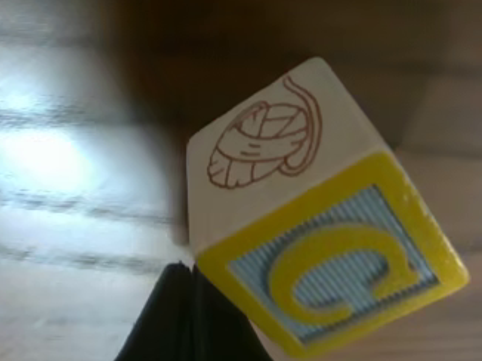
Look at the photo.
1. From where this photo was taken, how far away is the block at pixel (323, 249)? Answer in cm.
7.2
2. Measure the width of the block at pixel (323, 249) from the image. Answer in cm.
3.3
